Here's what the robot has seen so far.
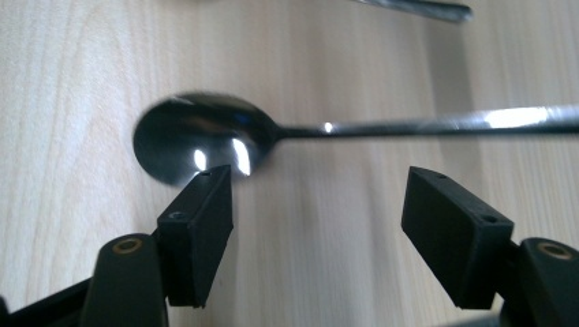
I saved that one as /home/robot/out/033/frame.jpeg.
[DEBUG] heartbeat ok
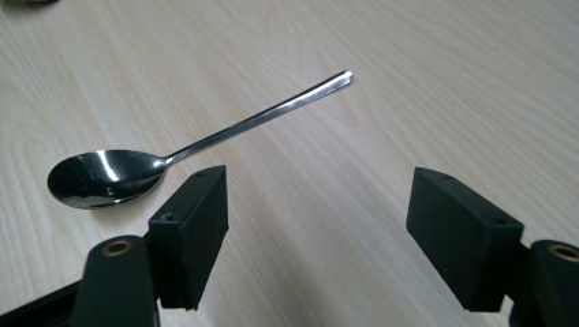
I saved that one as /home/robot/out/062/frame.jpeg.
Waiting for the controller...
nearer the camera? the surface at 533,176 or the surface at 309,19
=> the surface at 533,176
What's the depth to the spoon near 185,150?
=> Around 0.172 metres.
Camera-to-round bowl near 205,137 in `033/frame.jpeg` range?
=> I'd estimate 0.096 metres.
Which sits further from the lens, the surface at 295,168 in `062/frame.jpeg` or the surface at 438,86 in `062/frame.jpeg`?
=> The surface at 438,86 in `062/frame.jpeg`, it's more distant.
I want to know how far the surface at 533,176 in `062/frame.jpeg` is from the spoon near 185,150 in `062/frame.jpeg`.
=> Looks like 0.216 metres.
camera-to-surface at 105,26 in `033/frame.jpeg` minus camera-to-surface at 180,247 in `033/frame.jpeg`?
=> 0.054 metres behind.
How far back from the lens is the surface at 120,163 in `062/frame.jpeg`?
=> The depth is 0.155 metres.
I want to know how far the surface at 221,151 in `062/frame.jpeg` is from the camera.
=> 0.175 metres.
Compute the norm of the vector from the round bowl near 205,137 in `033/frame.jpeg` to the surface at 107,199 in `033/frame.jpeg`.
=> That's roughly 0.047 metres.
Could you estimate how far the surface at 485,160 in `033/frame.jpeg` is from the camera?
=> Somewhere near 0.172 metres.
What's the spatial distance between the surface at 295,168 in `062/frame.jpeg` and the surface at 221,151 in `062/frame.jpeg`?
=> Best guess: 0.044 metres.
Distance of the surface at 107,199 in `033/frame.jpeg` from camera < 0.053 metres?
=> No
